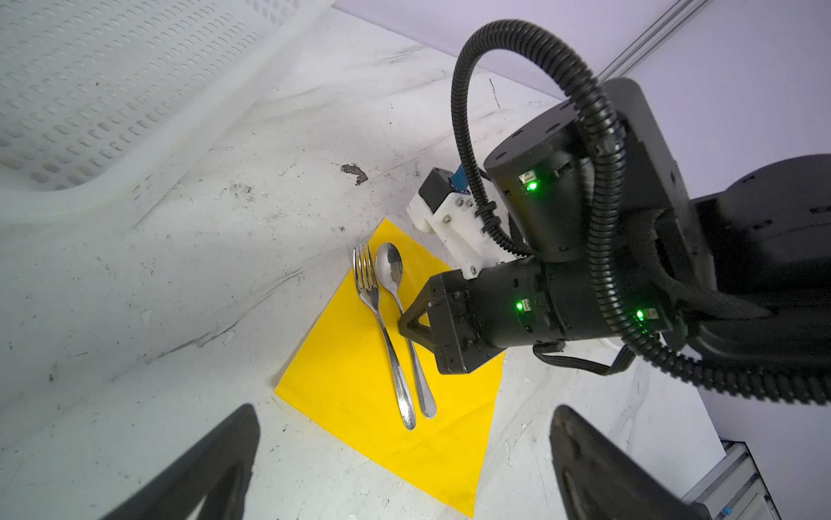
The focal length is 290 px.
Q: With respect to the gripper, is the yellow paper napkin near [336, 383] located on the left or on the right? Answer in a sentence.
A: Relative to the gripper, the yellow paper napkin is on the left.
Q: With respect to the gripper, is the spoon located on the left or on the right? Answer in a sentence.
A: Relative to the gripper, the spoon is on the left.
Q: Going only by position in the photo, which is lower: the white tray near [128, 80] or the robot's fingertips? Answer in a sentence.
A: The robot's fingertips are lower in the photo.
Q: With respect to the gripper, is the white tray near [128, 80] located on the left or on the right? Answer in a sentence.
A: Relative to the gripper, the white tray is on the left.
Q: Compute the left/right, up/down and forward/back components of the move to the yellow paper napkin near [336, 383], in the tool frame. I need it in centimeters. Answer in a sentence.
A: In the gripper's own frame, the offset from the fingertips to the yellow paper napkin near [336, 383] is 5.9 cm left, 11.6 cm down and 11.9 cm forward.
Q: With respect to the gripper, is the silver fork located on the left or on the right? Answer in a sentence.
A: Relative to the gripper, the silver fork is on the left.
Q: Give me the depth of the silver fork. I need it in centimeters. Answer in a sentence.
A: The image puts the silver fork at a depth of 30.6 cm.
